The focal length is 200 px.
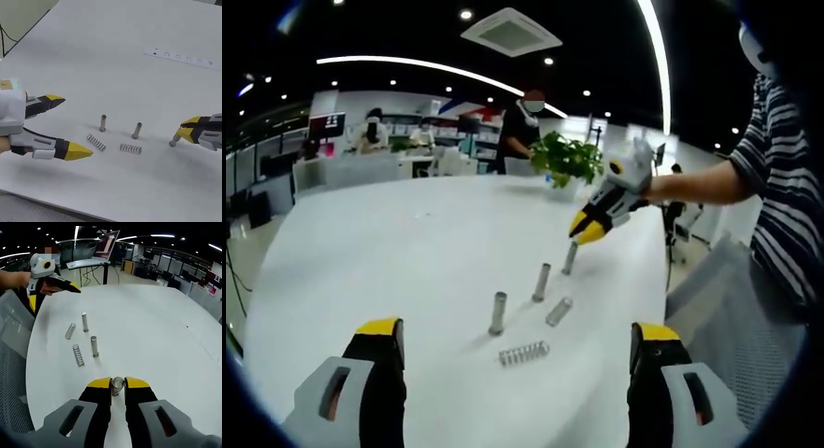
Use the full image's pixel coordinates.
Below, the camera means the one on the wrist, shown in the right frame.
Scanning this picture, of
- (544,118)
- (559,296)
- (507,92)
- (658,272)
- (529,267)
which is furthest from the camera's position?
(544,118)

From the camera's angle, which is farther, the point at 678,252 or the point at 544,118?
the point at 544,118

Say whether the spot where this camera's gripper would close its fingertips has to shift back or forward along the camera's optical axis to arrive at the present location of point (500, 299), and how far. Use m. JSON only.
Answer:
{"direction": "forward", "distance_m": 0.068}

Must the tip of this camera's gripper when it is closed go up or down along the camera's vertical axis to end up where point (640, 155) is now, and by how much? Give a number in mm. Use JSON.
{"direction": "up", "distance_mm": 170}

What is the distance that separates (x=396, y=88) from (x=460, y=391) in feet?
17.203

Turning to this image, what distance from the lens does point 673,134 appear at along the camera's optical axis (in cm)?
315.8

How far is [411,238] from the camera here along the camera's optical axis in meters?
0.369

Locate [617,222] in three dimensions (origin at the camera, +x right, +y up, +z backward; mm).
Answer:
(149, 15, -286)

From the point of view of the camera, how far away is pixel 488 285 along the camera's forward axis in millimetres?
283

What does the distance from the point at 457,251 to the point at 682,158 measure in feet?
16.216

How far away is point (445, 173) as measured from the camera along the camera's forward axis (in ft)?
8.559

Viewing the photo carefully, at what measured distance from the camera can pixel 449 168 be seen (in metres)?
2.607

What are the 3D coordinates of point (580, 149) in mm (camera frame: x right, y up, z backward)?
(263, 376, -836)

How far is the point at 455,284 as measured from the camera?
272 millimetres

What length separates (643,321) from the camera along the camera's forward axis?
0.240 meters

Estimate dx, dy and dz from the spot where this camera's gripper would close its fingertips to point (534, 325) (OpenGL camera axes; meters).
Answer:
(0.011, -0.057, -0.109)

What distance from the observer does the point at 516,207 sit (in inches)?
27.85

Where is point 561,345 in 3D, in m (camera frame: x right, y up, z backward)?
(0.044, -0.132, -0.200)

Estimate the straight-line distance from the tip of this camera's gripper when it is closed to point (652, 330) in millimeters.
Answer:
77

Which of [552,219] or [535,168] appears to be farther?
[535,168]

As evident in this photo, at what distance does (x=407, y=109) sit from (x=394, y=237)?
475.9 cm

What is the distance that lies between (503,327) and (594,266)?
0.786 ft

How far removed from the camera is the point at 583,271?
359mm

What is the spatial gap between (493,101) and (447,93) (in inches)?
52.57

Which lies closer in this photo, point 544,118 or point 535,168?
point 535,168

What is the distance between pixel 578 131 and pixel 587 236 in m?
5.207

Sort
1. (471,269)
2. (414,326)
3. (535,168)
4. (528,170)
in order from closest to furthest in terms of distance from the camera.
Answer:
(414,326), (471,269), (535,168), (528,170)
